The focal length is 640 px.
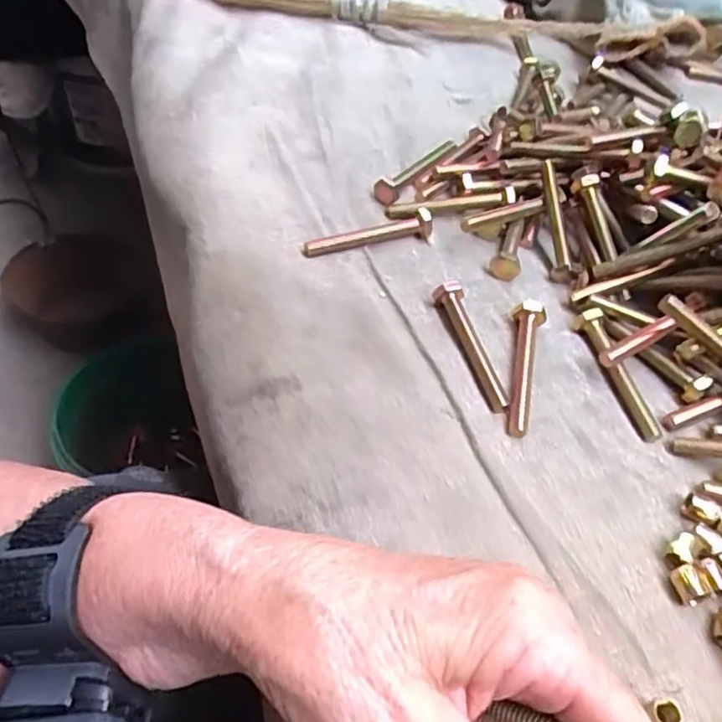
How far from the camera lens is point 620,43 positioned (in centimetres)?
42.2

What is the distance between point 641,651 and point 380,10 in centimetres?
42.3

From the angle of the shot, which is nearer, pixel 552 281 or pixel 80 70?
pixel 552 281

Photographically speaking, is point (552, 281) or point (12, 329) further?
point (12, 329)

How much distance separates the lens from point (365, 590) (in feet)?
0.494

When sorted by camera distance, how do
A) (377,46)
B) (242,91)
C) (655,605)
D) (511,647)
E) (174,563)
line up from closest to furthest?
(511,647)
(174,563)
(655,605)
(242,91)
(377,46)

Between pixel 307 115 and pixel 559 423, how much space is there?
0.236 meters

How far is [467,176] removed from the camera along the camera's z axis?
1.106 feet

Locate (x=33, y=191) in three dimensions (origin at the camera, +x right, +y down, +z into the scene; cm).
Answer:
(-54.4, -28.1, 106.3)

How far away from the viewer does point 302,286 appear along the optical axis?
0.292m

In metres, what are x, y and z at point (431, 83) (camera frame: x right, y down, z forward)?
(0.046, -0.182, 0.419)

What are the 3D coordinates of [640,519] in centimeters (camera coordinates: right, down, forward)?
(10.6, 6.0, 24.4)

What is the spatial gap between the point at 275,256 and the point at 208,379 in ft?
0.226

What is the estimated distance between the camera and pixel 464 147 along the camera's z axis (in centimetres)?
36.7

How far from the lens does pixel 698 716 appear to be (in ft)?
0.662

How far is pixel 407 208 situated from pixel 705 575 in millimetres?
212

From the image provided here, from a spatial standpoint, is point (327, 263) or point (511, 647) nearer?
point (511, 647)

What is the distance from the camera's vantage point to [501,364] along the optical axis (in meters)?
0.283

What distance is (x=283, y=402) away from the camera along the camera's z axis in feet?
0.845

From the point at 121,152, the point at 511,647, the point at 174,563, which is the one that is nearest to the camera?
the point at 511,647

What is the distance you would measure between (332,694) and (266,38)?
1.352ft

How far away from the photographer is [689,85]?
0.466 metres

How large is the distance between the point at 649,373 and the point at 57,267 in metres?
0.809
